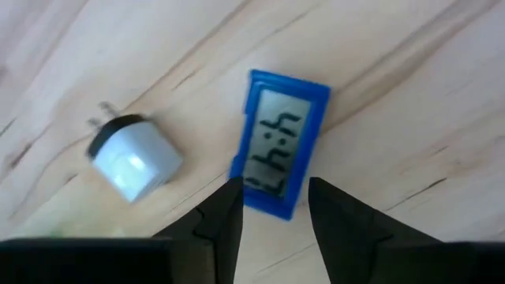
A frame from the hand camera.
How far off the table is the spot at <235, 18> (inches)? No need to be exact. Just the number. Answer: 0
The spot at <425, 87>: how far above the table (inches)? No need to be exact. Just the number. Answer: 0
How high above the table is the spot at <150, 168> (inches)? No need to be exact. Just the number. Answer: 1
